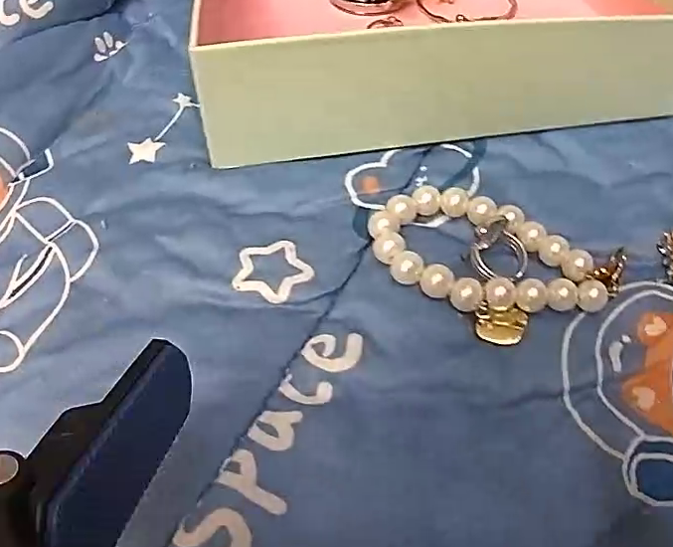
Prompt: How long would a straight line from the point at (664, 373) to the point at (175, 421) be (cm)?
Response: 12.5 cm

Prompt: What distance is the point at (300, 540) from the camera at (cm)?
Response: 12.9 cm

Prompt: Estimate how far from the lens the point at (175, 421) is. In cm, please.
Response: 11.3 cm

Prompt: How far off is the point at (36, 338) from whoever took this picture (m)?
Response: 0.158 m

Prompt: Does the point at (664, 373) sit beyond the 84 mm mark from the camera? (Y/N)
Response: Y

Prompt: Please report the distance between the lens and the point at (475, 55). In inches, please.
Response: 7.4 in

